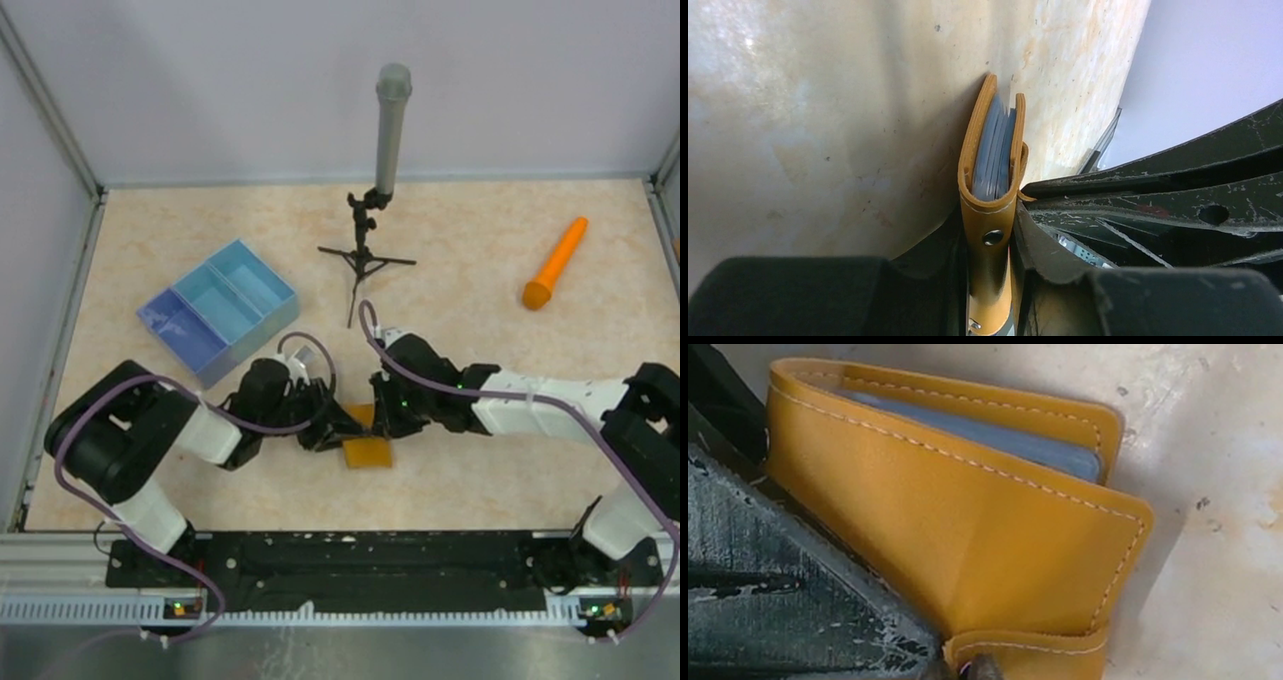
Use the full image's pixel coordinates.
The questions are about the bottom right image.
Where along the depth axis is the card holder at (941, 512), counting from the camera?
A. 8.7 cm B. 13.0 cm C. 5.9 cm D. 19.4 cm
B. 13.0 cm
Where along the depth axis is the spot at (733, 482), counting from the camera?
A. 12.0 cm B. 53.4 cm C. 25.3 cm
A. 12.0 cm
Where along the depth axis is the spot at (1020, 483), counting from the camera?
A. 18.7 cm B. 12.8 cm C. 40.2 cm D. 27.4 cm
B. 12.8 cm
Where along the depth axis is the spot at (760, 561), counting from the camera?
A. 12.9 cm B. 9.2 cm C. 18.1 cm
A. 12.9 cm
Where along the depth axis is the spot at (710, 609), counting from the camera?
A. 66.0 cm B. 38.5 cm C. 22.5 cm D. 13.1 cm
D. 13.1 cm
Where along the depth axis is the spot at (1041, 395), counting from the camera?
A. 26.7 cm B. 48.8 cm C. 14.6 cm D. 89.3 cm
C. 14.6 cm
